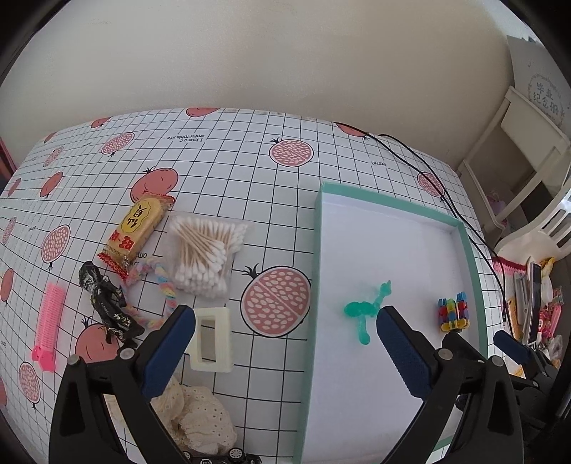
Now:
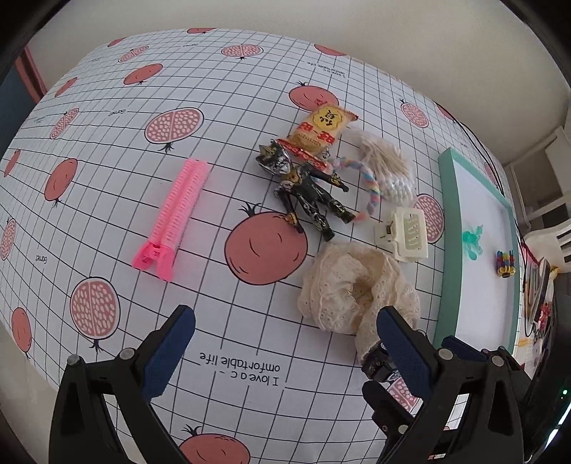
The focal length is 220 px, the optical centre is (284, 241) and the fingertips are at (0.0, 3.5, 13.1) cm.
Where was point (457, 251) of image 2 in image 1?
[311, 347]
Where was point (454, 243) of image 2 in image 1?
[311, 332]
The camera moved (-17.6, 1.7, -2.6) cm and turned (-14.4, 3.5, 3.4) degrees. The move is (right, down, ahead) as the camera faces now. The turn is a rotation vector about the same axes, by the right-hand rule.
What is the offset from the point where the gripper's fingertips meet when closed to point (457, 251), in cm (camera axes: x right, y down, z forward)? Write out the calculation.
In image 1: (311, 347)
Lens distortion: too large to triangulate
Depth by eye ≈ 21.9 cm
Right of the camera ≈ 22.4 cm
Down from the camera ≈ 1.3 cm
From the fingertips = (right, down, depth) - fingertips = (22.4, 1.3, 21.9) - (0.0, 3.5, 13.1) = (22.4, -2.2, 8.8) cm
Would closing now pinch that exact spot? no
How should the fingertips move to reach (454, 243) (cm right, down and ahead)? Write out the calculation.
In image 1: (311, 332)
Lens distortion: too large to triangulate
Depth by eye ≈ 22.7 cm
Right of the camera ≈ 22.5 cm
Down from the camera ≈ 0.3 cm
From the fingertips = (right, down, depth) - fingertips = (22.5, 0.3, 22.7) - (0.0, 3.5, 13.1) = (22.5, -3.2, 9.6) cm
Would closing now pinch that exact spot? no
